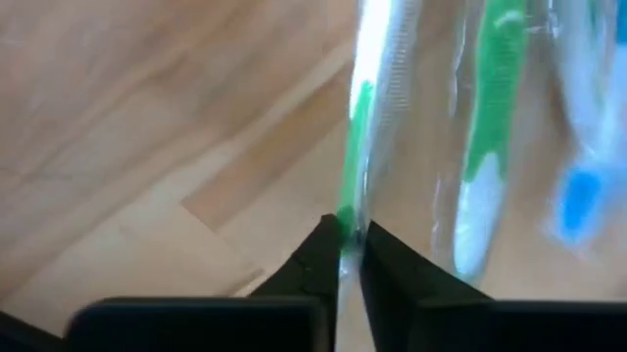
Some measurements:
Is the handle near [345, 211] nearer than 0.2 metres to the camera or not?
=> yes
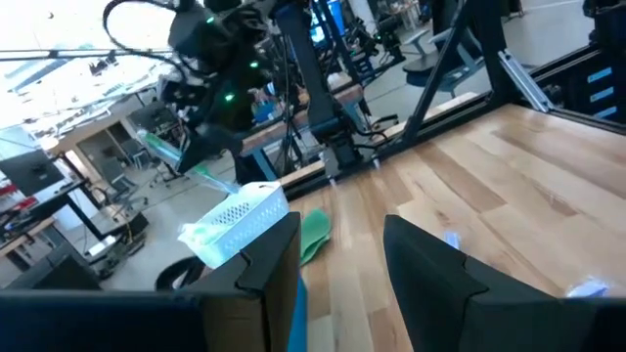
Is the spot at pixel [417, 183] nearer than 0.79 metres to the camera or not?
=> yes
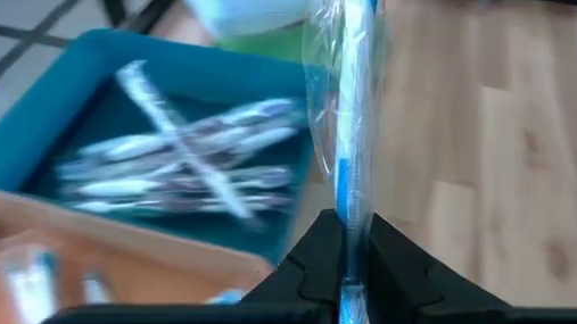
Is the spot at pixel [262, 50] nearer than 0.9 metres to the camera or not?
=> yes
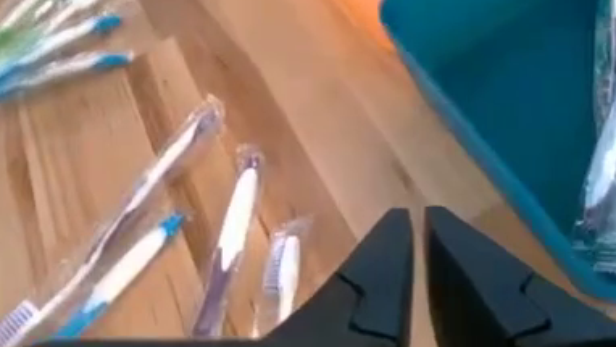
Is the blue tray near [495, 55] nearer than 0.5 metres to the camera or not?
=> yes
